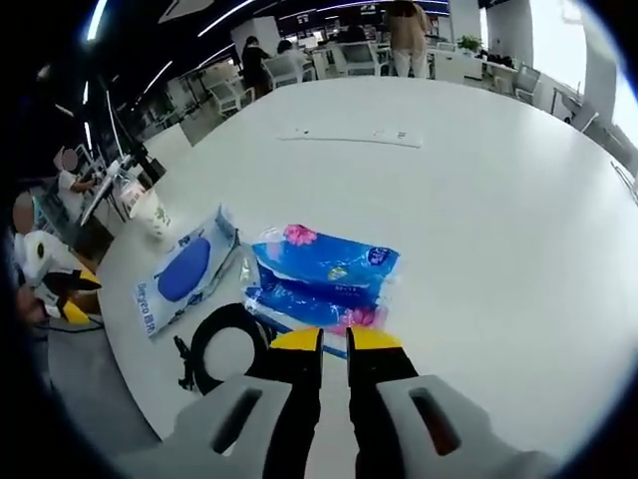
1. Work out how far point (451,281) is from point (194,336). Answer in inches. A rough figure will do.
Roughly 10 inches
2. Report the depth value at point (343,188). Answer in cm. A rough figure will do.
Roughly 28 centimetres
